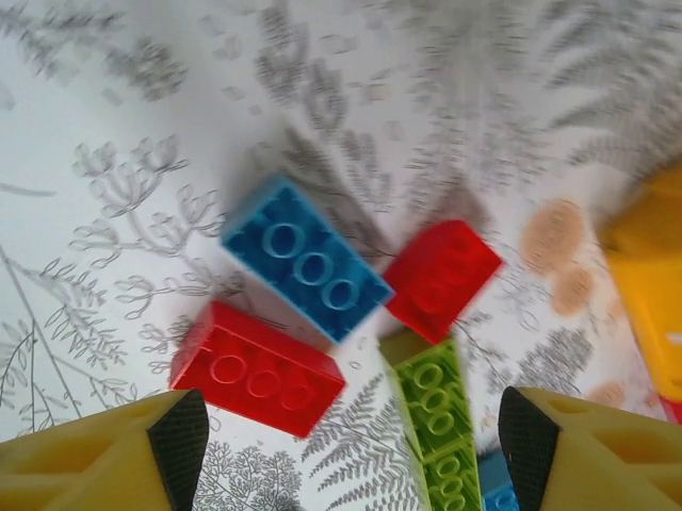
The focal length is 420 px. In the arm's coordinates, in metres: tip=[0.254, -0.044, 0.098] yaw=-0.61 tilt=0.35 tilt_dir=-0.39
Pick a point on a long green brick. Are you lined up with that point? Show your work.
Long green brick: pixel (437, 421)
Where the gripper would land: (288, 287)
Gap right in the image: about 0.068 m
Gap up in the image: about -0.087 m
Image right, in the arm's axes = (cos(yaw), sin(yaw)) = (cos(-0.61), sin(-0.61)) = (0.820, -0.573)
Image up, in the arm's axes = (-sin(yaw), cos(yaw)) = (0.573, 0.820)
Move = gap right * image right + gap up * image up = 0.068 * (0.820, -0.573) + (-0.087) * (0.573, 0.820) = (0.006, -0.110) m
New position = tip + move = (0.254, -0.044) + (0.006, -0.110) = (0.260, -0.154) m
Length of the move = sqrt(0.006^2 + (-0.110)^2) = 0.110 m
Lined up (within 0.02 m)? 0.110 >= 0.02, so no
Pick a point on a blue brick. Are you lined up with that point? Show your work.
Blue brick: pixel (307, 259)
Where the gripper would land: (288, 287)
Gap right in the image: about 0.008 m
Gap up in the image: about 0.009 m
Image right, in the arm's axes = (cos(yaw), sin(yaw)) = (cos(-0.61), sin(-0.61)) = (0.820, -0.573)
Image up, in the arm's axes = (-sin(yaw), cos(yaw)) = (0.573, 0.820)
Move = gap right * image right + gap up * image up = 0.008 * (0.820, -0.573) + 0.009 * (0.573, 0.820) = (0.012, 0.003) m
New position = tip + move = (0.254, -0.044) + (0.012, 0.003) = (0.266, -0.041) m
Length of the move = sqrt(0.012^2 + 0.003^2) = 0.012 m
Lined up (within 0.02 m)? 0.012 < 0.02, so yes
